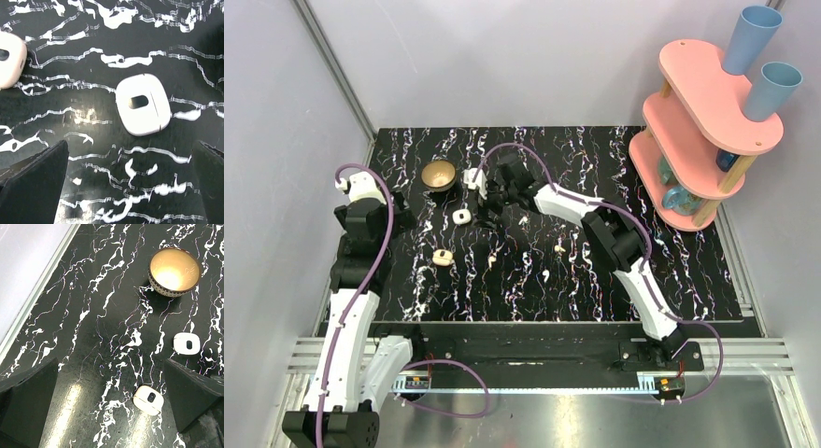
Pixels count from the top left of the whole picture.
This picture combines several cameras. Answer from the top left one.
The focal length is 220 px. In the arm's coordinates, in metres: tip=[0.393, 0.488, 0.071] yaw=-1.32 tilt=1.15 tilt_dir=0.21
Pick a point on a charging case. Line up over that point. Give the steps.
Charging case: pixel (143, 104)
Going straight down, the gripper lands at: (123, 153)
Offset right in the image ≈ 0.015 m
Offset up in the image ≈ 0.039 m
Image right, in the arm's axes = (cos(yaw), sin(yaw)) = (cos(-1.32), sin(-1.32)) = (0.248, -0.969)
Image up, in the arm's axes = (-sin(yaw), cos(yaw)) = (0.969, 0.248)
Move = offset right × image right + offset up × image up = 0.015 × (0.248, -0.969) + 0.039 × (0.969, 0.248) = (0.042, -0.005) m
New position = tip + move = (0.393, 0.488) + (0.042, -0.005) = (0.435, 0.483) m
Distance to move = √(0.042² + (-0.005)²) = 0.042 m
Lined up to begin with (within 0.02 m)? 0.042 ≥ 0.02, so no
